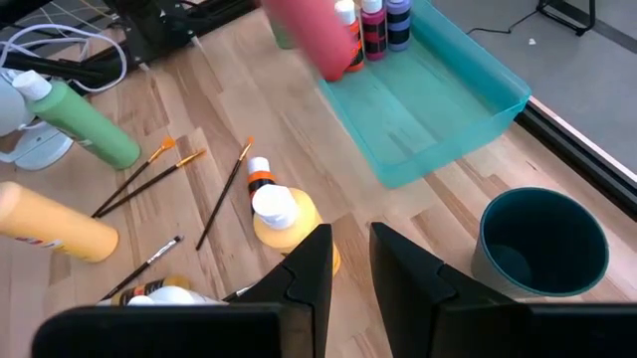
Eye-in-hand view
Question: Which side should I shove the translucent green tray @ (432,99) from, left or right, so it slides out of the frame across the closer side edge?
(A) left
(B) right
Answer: A

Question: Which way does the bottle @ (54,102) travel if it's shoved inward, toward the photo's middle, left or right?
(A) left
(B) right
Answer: B

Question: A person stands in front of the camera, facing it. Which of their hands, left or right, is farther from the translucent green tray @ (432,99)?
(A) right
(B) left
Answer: A

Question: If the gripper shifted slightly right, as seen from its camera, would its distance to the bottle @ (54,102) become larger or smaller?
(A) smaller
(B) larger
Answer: B

